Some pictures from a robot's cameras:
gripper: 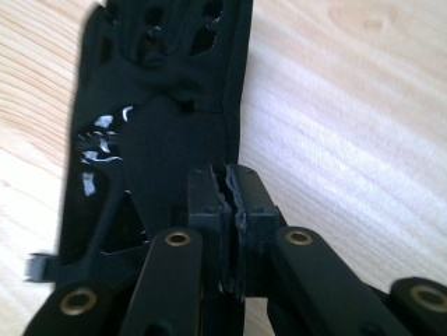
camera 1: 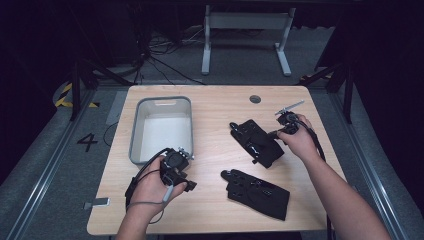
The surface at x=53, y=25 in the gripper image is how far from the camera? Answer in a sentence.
From where the picture was taken, the surface at x=53, y=25 in the gripper image is about 0.179 metres away.
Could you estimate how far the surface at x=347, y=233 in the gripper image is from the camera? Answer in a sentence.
The estimated depth of the surface at x=347, y=233 in the gripper image from the camera is 0.144 metres.
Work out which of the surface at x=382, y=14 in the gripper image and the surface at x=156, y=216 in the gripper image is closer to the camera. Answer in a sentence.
Of the surface at x=382, y=14 in the gripper image and the surface at x=156, y=216 in the gripper image, nearest the camera position is the surface at x=156, y=216 in the gripper image.
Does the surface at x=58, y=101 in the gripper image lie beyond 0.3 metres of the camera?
No.
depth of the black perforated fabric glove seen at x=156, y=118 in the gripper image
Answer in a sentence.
The black perforated fabric glove seen at x=156, y=118 in the gripper image sits 0.128 metres from the camera.
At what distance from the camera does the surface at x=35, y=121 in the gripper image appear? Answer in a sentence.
The range from the camera to the surface at x=35, y=121 in the gripper image is 0.164 metres.
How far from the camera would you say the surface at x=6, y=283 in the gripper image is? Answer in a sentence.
From where the picture was taken, the surface at x=6, y=283 in the gripper image is about 0.143 metres away.
